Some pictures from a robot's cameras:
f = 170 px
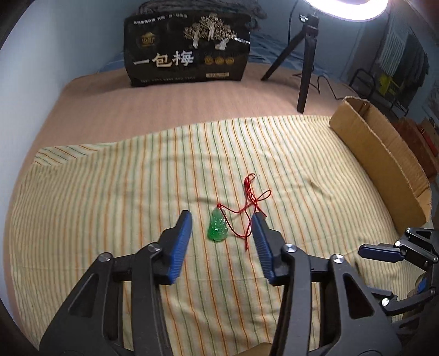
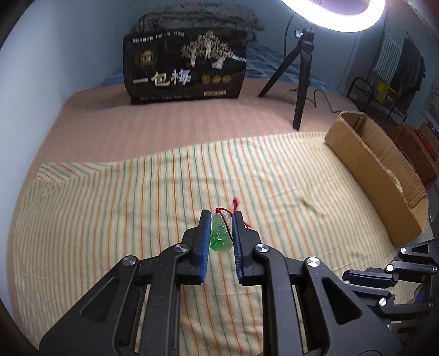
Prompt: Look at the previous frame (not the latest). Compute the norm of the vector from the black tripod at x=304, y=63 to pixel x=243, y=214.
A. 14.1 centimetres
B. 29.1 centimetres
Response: B

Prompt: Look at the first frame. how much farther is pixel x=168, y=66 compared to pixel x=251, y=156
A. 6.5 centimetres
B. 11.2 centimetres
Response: A

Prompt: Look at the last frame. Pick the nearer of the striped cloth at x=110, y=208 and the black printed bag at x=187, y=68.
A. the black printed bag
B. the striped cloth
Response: B

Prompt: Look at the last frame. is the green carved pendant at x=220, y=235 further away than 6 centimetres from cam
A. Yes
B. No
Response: A

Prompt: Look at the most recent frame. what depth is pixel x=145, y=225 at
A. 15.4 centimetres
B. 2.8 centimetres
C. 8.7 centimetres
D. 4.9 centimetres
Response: A

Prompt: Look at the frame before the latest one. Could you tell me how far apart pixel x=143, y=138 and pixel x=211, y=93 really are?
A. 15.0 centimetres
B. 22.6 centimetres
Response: A

